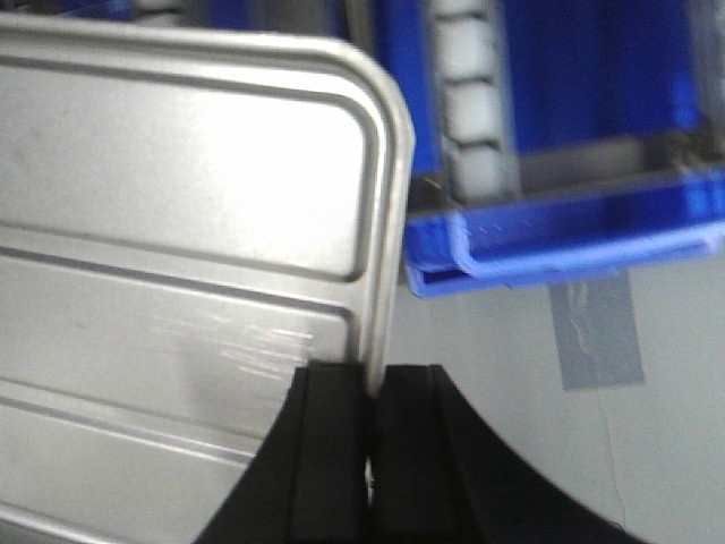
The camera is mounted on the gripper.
Which has the lower depth value, the spot at pixel (465, 449) or the spot at pixel (306, 354)? the spot at pixel (465, 449)
Which has the lower depth value, the spot at pixel (238, 83) or the spot at pixel (169, 360)? the spot at pixel (238, 83)
Range to the spot at pixel (152, 178)? roughly 11 centimetres
What's the z-distance of the spot at pixel (282, 383) from the camera? roughly 12 centimetres
